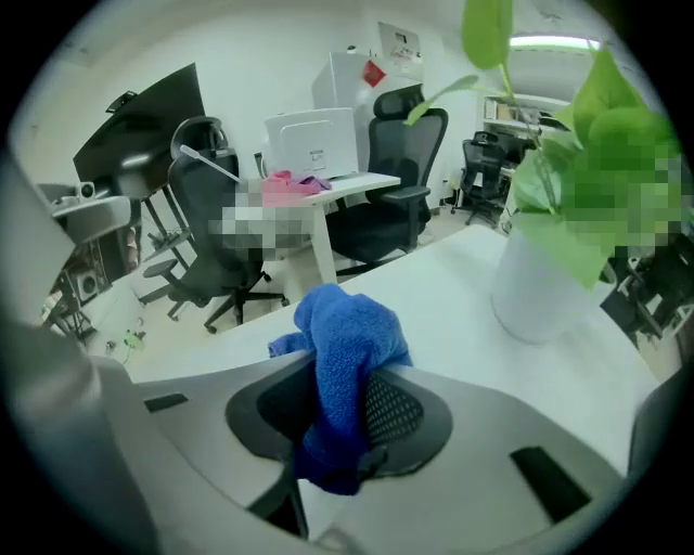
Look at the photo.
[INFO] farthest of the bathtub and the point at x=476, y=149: No bathtub in this image
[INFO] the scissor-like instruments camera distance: Not in this picture
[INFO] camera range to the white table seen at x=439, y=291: 153 millimeters
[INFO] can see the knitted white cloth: No
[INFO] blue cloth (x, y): x=342, y=370
